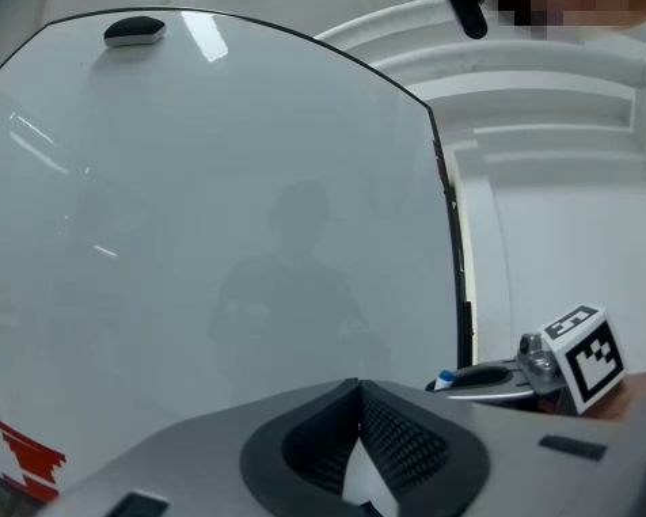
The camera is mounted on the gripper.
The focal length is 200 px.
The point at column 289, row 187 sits 10.2 in from the camera.
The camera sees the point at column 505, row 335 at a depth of 17.2 in.
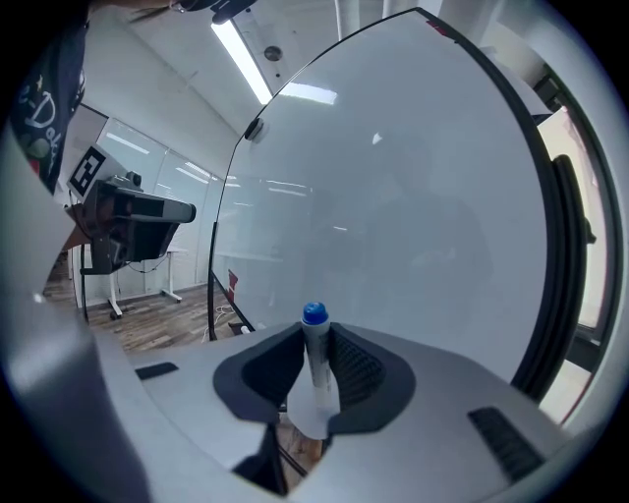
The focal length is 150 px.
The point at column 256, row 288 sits 13.4 in from the camera.
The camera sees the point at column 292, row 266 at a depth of 9.7 in.
